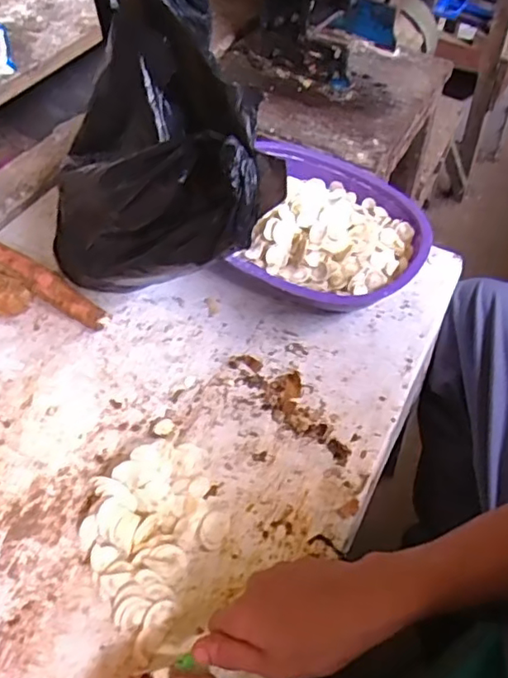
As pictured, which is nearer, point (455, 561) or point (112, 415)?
point (455, 561)

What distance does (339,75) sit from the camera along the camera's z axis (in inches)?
34.81

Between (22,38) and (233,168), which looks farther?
(22,38)

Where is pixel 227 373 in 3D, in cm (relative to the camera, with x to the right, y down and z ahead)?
(-2.7, 3.5, 63.8)

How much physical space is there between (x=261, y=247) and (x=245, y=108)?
17.8cm

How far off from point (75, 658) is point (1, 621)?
72mm

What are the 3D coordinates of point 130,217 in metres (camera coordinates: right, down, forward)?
(-0.117, -0.118, 0.574)

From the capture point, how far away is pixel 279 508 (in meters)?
0.56

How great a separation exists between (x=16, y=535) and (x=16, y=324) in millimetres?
236

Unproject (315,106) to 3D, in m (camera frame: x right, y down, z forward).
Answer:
(0.097, -0.369, 0.895)

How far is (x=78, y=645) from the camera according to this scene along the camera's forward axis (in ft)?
1.65

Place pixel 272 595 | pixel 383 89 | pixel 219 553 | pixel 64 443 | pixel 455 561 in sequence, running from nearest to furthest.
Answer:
1. pixel 455 561
2. pixel 272 595
3. pixel 219 553
4. pixel 64 443
5. pixel 383 89

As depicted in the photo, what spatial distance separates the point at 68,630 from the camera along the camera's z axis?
20.10 inches

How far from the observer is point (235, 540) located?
0.54m

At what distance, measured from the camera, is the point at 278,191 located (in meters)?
0.53

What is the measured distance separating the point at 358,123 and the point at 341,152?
0.07 meters

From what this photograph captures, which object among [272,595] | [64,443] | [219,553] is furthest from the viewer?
[64,443]

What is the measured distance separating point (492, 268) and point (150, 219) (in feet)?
4.47

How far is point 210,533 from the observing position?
1.776 ft

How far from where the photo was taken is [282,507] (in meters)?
0.56

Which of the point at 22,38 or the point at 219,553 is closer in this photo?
the point at 219,553

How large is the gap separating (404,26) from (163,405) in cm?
94.5

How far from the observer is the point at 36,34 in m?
0.99
